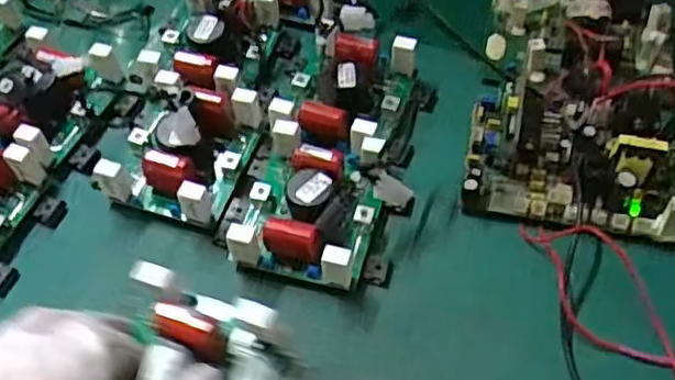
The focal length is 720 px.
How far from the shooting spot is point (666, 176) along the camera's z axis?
0.407 m

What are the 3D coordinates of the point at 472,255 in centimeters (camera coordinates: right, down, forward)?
(7.5, 3.6, 39.9)

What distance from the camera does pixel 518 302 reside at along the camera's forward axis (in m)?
0.376

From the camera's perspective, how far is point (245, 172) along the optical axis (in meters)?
0.429

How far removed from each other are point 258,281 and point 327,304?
0.041 m

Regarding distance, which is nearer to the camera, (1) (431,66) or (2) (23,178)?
(2) (23,178)

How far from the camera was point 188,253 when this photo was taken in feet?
1.331

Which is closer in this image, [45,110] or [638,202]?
[638,202]

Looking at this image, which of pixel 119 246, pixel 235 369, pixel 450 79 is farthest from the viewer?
pixel 450 79

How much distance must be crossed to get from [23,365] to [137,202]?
0.190 m

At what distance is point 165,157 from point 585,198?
236 mm

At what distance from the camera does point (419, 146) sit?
0.445m

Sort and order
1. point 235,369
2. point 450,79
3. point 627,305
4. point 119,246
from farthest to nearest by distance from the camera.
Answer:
point 450,79 → point 119,246 → point 627,305 → point 235,369

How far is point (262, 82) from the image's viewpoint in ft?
1.576

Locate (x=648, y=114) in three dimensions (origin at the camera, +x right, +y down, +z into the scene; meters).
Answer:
(0.179, -0.043, 0.415)

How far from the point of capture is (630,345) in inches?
14.02

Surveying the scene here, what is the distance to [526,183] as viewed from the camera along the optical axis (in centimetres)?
41.3

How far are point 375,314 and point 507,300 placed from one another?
70 mm

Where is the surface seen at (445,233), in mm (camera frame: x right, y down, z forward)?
(61, 25, 408)

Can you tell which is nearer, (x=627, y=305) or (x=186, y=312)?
(x=186, y=312)

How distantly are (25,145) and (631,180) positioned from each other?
33.9 cm

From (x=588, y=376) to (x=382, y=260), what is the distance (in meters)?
0.119

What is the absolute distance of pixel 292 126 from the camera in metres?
0.413
